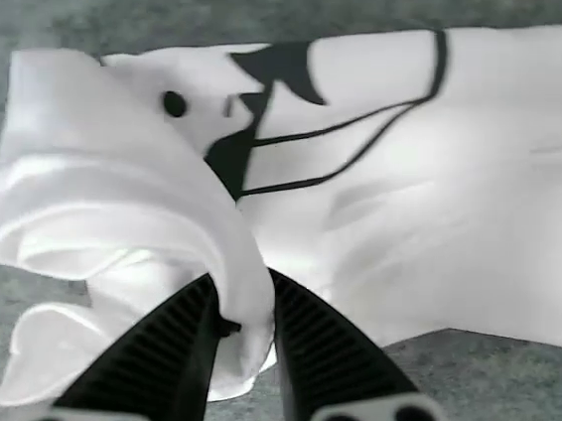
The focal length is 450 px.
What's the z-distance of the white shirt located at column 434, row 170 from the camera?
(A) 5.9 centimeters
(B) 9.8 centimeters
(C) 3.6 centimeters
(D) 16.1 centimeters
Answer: D
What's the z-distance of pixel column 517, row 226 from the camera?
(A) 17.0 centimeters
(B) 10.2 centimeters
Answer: A
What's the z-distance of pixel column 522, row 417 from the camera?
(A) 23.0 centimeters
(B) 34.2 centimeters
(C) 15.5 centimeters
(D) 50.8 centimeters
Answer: A
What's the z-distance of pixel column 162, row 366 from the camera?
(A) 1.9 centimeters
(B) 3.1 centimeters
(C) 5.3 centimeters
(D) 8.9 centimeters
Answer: D
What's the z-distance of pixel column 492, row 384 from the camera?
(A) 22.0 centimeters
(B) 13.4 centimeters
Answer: A
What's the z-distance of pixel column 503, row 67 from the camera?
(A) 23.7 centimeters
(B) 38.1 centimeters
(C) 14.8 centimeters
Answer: C
